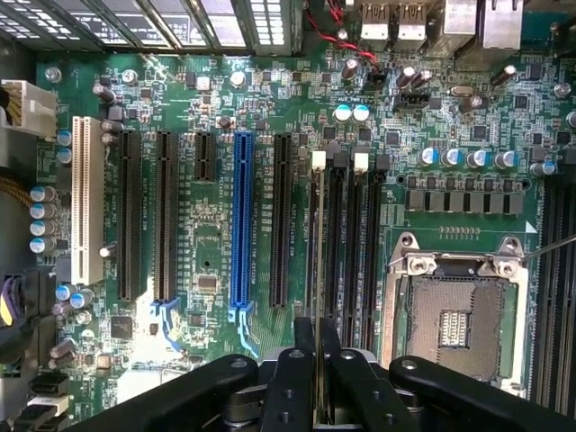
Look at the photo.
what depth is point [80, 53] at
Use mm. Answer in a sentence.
Point [80, 53] appears at a camera distance of 189 mm.
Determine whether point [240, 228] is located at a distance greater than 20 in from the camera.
No.
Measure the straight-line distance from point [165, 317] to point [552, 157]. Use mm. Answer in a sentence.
The direct distance between point [165, 317] and point [552, 157] works out to 219 mm.
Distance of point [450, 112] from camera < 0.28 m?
Yes.
